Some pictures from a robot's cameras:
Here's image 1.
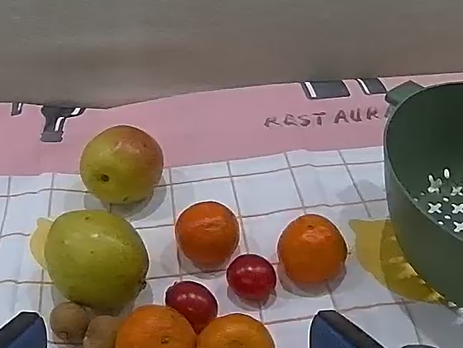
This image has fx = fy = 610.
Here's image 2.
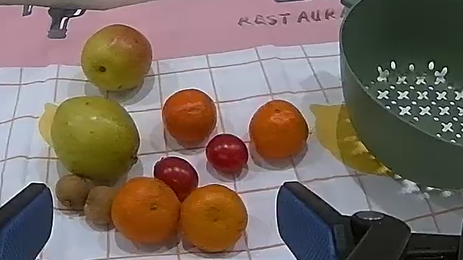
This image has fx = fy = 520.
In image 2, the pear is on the left.
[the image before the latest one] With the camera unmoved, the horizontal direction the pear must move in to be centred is right.
